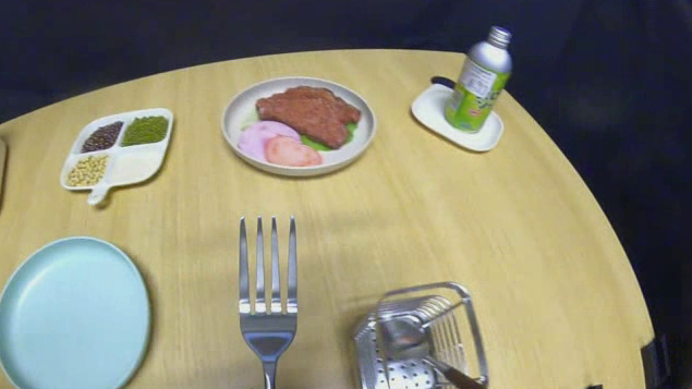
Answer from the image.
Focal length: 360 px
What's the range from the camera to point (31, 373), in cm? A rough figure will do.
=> approximately 21 cm
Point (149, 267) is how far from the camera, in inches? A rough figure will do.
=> approximately 13 in
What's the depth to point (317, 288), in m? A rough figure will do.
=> approximately 0.34 m
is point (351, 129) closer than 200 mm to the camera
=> no
